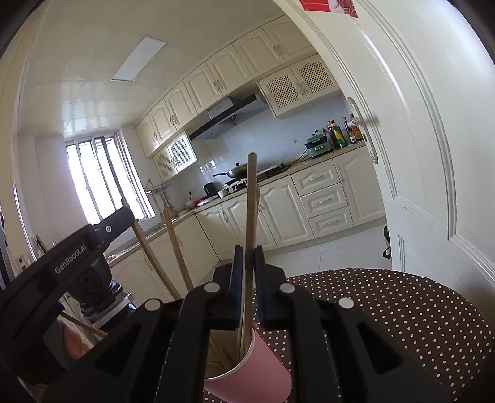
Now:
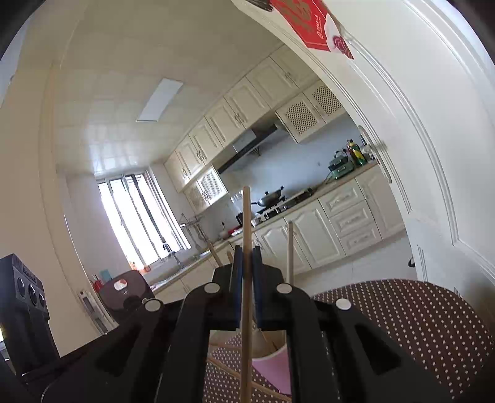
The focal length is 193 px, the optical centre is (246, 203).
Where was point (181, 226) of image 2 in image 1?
[147, 193]
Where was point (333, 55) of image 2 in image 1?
[332, 15]
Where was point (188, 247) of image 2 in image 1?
[152, 215]
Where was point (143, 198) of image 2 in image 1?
[111, 162]
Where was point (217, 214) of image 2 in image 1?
[185, 182]
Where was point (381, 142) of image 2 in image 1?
[373, 116]
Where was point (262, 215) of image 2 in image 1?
[230, 187]
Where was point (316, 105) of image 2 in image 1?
[302, 81]
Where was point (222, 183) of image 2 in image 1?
[193, 150]
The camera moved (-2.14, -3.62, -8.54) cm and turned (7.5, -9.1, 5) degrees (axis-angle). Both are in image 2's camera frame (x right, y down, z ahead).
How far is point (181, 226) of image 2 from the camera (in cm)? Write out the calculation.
Same point in image 1: (147, 193)
Lens distortion: too large to triangulate
Estimated depth ~ 253.4 cm
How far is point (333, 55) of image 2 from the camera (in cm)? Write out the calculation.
Same point in image 1: (332, 15)
Lens distortion: too large to triangulate
Estimated depth ~ 37.9 cm
